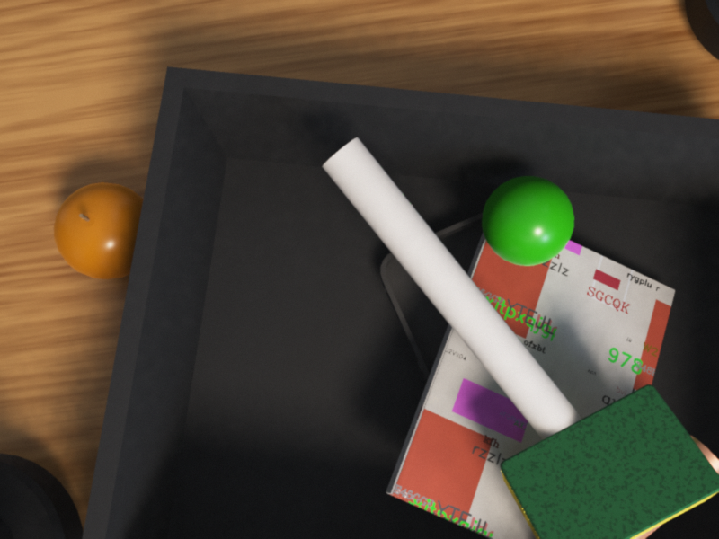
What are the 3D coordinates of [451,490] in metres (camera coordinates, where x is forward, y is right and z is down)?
(0.398, 0.054, 0.130)

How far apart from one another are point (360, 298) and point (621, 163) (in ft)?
0.644

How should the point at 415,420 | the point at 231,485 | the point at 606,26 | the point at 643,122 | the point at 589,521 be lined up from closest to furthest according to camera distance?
1. the point at 589,521
2. the point at 643,122
3. the point at 415,420
4. the point at 231,485
5. the point at 606,26

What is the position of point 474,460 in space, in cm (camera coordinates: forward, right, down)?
(40.5, 6.9, 11.5)

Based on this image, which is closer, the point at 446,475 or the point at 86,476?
the point at 446,475

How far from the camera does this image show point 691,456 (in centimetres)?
34.5

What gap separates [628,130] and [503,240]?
0.306 ft

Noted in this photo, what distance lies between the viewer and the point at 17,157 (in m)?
0.515

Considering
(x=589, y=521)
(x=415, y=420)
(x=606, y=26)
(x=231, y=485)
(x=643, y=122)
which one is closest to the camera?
(x=589, y=521)

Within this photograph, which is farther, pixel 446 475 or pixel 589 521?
pixel 446 475

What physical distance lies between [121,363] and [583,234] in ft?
1.072

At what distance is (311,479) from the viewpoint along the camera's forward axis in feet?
1.516

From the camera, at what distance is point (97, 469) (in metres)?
0.353

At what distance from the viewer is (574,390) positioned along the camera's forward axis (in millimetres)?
431

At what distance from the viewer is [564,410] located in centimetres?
36.8

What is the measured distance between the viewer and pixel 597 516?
13.50 inches

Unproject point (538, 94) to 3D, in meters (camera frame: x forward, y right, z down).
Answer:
(0.514, 0.137, -0.133)

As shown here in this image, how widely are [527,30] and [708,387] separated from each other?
29.6 cm

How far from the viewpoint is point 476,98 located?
386mm

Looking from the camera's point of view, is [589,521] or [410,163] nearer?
[589,521]

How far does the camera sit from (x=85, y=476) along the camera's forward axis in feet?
1.539

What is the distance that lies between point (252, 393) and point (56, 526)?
14.9 centimetres

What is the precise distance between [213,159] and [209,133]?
2.2 centimetres
